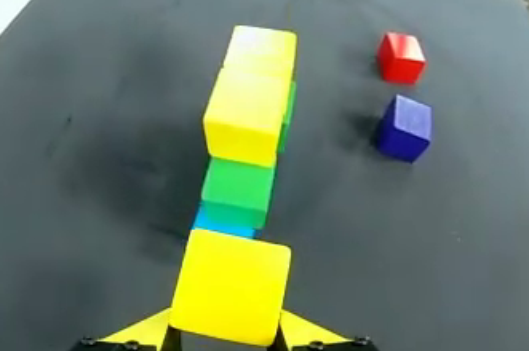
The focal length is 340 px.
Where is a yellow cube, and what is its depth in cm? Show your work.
Pixel: (232, 286)
Opposite edges: (179, 278), (283, 299)
Size in pixels = sqrt((283 - 179)**2 + (299 - 278)**2) = 106 px
Physical size ~ 3.1 cm
Distance = focal length * physical size / size in pixels = 340 * 3.1 / 106 = 9.9 cm
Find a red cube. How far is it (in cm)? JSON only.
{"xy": [400, 56], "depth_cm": 22.6}
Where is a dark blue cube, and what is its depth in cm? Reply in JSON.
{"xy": [403, 126], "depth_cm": 19.8}
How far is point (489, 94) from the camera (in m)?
0.245
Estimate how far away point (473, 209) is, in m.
0.203
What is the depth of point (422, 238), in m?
0.198
